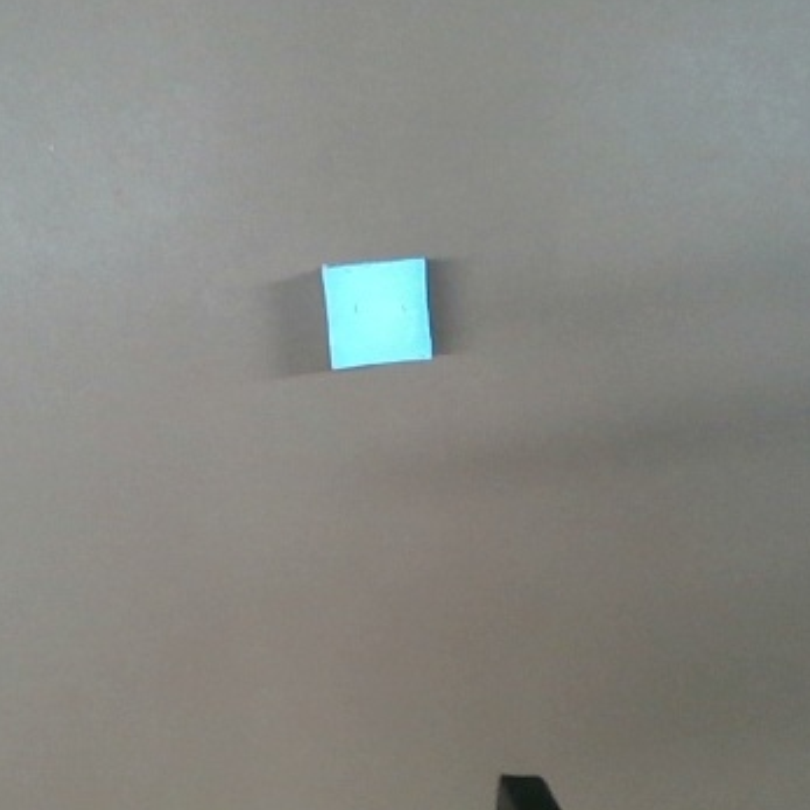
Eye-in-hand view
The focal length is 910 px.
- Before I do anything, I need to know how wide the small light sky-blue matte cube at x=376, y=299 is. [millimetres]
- 59 mm
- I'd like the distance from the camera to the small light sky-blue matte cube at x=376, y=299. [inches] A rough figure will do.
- 21 in
